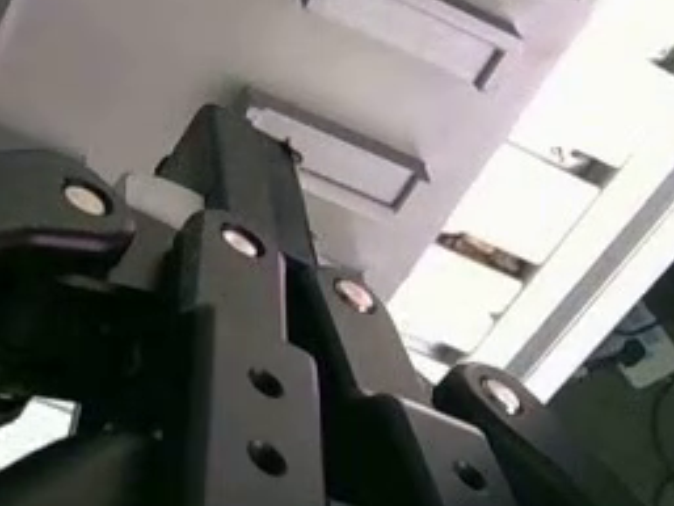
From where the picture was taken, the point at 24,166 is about 112 mm away.
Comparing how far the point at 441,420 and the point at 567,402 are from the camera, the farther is the point at 567,402.
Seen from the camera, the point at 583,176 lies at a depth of 334 mm.
